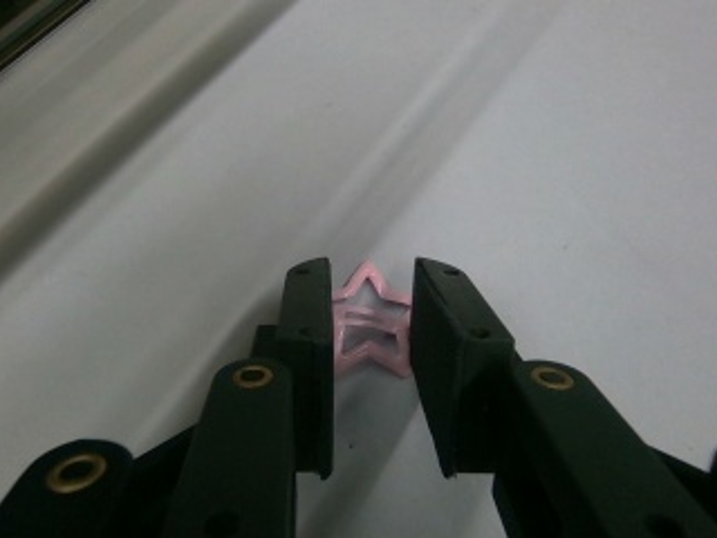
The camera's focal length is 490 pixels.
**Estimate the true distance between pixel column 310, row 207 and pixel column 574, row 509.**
approx 9.4 centimetres

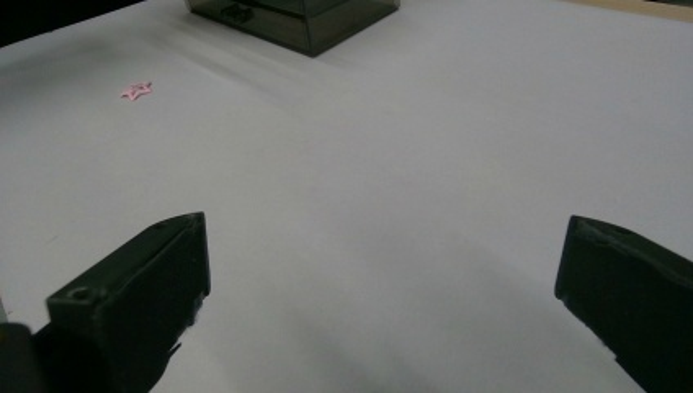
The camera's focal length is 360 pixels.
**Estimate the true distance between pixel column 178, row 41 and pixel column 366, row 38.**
approx 21.4 centimetres

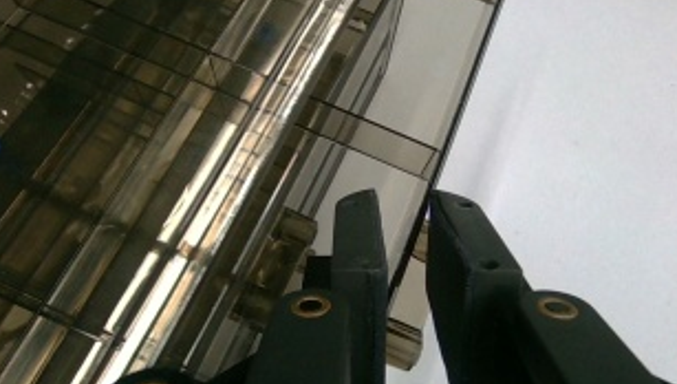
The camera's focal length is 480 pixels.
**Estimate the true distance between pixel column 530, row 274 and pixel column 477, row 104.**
approx 8.6 centimetres

